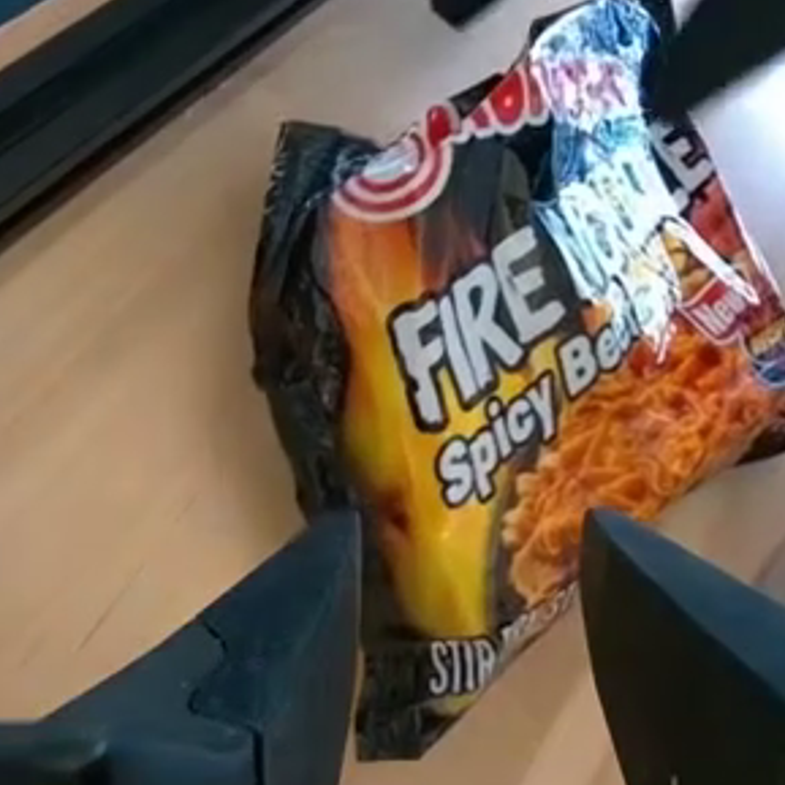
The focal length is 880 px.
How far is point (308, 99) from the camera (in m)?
0.210
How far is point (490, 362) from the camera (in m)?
0.155
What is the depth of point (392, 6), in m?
0.230
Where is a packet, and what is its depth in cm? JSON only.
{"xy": [531, 357], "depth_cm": 15.8}
